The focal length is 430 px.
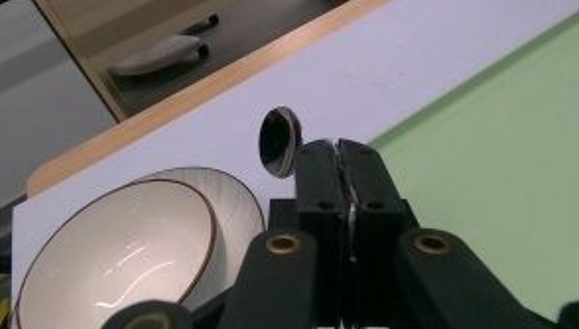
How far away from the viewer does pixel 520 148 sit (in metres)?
0.30

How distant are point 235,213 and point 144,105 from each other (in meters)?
1.55

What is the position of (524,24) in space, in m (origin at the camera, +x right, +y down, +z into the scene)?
(0.229, -0.136, 0.409)

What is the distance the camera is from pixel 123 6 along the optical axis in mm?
1322

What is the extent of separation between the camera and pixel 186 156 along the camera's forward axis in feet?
1.33

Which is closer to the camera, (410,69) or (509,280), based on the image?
(509,280)

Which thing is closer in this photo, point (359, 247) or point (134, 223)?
point (359, 247)

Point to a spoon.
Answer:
(280,142)

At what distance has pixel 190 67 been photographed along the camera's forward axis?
186.0 cm

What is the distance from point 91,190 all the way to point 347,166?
37.3 centimetres

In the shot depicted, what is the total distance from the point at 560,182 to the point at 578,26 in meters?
0.20

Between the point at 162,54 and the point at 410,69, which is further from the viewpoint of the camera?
the point at 162,54

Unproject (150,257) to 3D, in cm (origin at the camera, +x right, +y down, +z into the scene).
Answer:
(-9.1, 6.0, 28.1)

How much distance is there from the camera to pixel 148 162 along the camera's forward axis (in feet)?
1.36

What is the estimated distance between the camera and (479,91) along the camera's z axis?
0.35 metres

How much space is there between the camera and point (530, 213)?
10.30 inches

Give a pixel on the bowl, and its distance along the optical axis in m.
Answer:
[117, 257], 0.278 m

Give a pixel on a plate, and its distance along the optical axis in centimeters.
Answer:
(241, 197), 30.9 centimeters

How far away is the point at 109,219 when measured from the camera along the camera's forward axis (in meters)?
0.27

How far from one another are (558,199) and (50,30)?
1.34m
